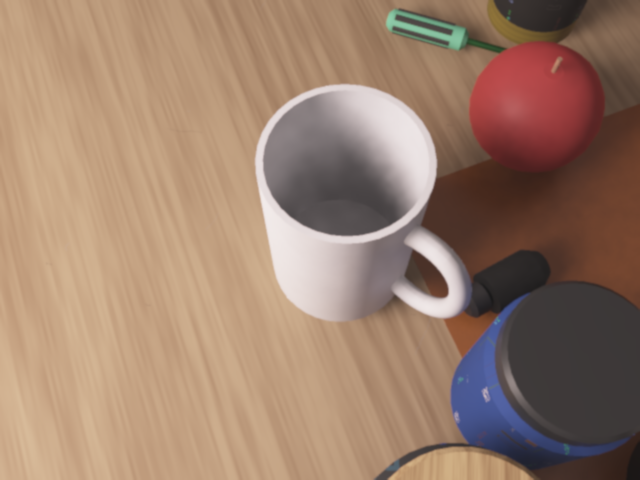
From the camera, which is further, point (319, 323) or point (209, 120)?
point (209, 120)

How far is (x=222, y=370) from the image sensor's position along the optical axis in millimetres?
364

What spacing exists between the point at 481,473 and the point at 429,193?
0.109 m

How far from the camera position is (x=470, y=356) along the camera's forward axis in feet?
1.035

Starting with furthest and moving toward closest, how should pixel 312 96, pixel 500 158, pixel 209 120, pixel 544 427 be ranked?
pixel 209 120 > pixel 500 158 > pixel 312 96 > pixel 544 427

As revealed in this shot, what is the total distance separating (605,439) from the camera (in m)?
0.248

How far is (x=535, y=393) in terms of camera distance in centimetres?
25.4

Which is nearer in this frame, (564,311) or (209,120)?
(564,311)

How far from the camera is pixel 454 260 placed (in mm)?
286

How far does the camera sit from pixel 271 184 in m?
0.322

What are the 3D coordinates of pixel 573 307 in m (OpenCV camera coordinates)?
(0.100, 0.027, 0.267)

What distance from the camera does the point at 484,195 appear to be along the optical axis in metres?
0.403

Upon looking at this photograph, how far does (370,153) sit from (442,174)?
0.272ft

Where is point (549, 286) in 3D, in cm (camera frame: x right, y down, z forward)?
(9.2, 1.9, 27.1)

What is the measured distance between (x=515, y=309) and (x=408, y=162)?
0.294ft

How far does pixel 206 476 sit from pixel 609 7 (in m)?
0.392

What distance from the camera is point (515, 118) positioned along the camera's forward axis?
0.358m

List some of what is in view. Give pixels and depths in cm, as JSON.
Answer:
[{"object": "jar", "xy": [553, 376], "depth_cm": 25.7}, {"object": "mug", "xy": [347, 190], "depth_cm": 38.7}]
